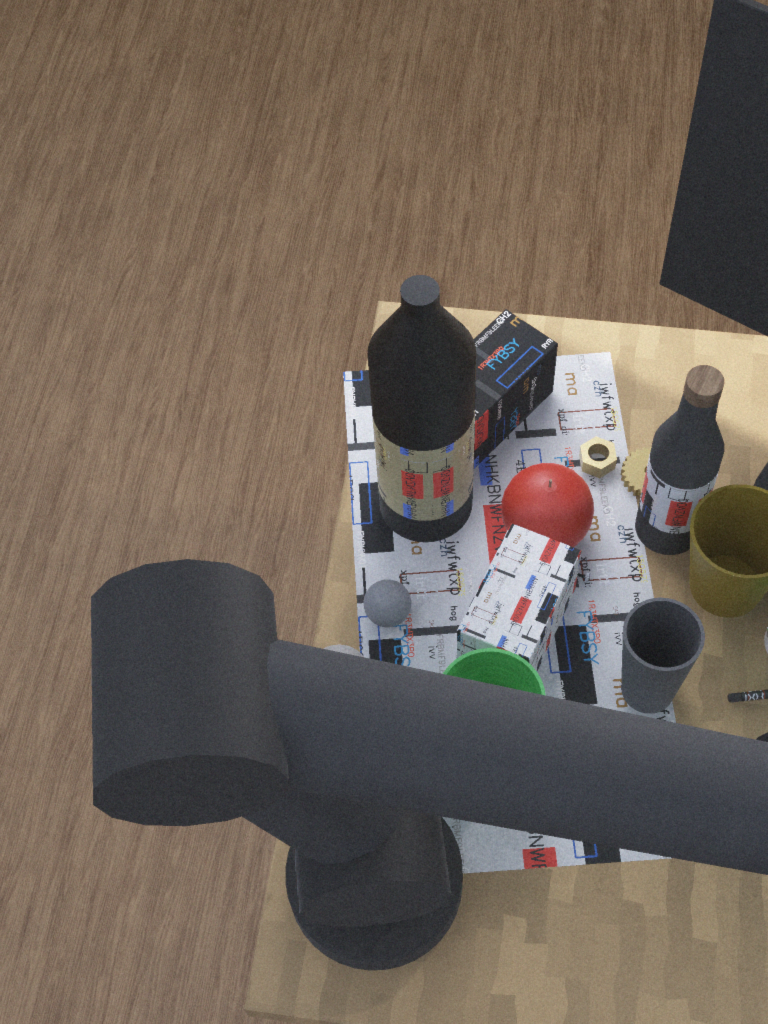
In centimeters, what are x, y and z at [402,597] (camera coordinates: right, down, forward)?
(1.6, 7.5, 126.7)

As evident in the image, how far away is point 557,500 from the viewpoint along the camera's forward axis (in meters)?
1.27

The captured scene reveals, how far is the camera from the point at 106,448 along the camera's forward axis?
2341 mm

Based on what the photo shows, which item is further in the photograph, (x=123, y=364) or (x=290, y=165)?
(x=290, y=165)

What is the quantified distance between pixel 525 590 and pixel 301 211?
4.973 ft

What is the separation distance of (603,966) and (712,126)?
667 millimetres

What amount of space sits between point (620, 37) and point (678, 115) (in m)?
0.23

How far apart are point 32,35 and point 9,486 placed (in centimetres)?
105.7

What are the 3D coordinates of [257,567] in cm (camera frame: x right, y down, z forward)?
(-19.5, 8.5, 221.7)

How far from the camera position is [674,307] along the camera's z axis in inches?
96.14

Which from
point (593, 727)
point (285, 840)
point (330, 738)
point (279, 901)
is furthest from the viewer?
point (279, 901)

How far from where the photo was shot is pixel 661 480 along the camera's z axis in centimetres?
122.8

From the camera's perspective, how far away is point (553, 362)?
1.37 m

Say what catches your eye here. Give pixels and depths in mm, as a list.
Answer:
- bottle (423, 415): 1160 mm

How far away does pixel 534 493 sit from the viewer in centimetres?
127.2

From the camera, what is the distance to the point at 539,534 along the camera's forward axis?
1.25 metres

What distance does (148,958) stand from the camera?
1919mm

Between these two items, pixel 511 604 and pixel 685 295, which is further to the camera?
pixel 685 295
